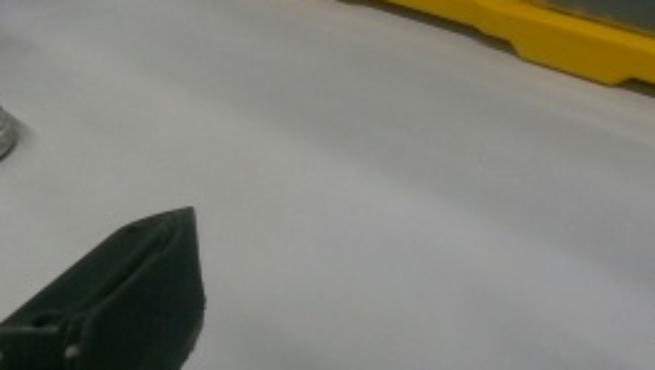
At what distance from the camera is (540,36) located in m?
0.276

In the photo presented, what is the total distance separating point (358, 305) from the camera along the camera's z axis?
0.586 ft

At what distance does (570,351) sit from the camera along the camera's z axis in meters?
0.159

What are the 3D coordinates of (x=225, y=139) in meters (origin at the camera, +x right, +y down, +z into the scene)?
(-0.045, -0.020, 0.251)

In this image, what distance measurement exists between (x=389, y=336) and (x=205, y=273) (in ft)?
0.225

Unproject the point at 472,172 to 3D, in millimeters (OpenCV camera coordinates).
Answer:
(61, -5, 224)

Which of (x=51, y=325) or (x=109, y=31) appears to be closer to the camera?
(x=51, y=325)

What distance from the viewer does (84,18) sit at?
35.3 centimetres

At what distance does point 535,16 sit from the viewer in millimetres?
275

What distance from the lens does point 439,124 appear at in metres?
0.250

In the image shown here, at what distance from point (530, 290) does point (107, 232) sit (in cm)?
15.5

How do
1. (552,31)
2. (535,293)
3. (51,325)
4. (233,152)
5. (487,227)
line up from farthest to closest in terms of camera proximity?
(552,31), (233,152), (487,227), (535,293), (51,325)

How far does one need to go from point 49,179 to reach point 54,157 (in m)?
0.016

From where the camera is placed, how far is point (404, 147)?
23.9cm

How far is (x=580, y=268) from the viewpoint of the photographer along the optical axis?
182mm

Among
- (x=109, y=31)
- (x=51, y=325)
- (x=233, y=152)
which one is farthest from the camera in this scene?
(x=109, y=31)

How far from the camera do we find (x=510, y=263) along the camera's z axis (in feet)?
0.613

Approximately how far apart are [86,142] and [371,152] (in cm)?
12.8

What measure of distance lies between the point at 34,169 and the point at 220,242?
0.320ft

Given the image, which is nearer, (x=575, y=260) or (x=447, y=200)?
(x=575, y=260)

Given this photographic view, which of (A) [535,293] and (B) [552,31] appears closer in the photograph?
(A) [535,293]

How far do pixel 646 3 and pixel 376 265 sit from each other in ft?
0.599

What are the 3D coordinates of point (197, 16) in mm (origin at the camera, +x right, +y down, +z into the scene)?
(-78, -103, 349)
